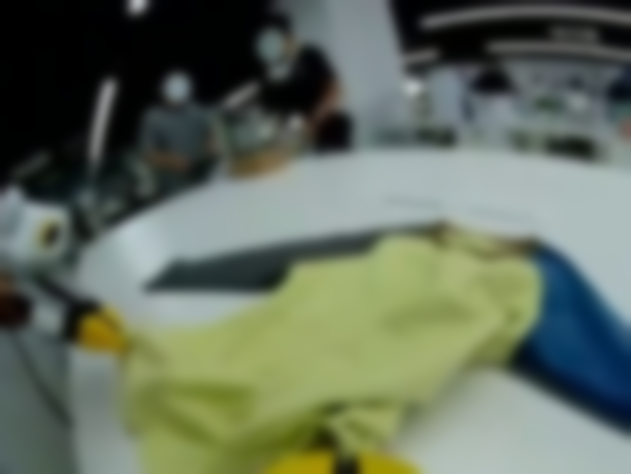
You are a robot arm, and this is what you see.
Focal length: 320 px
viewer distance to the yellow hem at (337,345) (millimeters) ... 208
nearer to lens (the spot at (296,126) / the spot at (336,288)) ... spot at (336,288)
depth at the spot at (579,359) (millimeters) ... 143
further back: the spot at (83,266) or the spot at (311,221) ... spot at (83,266)
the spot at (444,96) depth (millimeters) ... 2178
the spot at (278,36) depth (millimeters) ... 1571
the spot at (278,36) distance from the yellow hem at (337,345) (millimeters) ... 1866
